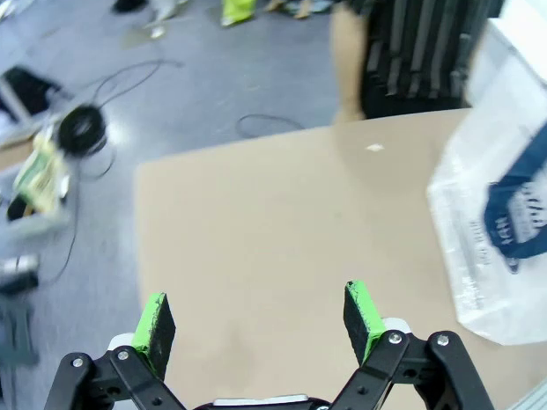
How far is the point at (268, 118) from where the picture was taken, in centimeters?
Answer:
175.3
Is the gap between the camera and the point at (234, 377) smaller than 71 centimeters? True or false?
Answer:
True
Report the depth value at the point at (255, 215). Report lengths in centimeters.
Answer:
49.8
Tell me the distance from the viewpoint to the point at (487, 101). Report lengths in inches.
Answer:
16.1
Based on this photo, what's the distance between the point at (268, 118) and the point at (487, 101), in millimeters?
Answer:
1431
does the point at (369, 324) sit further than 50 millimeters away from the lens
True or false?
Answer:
True
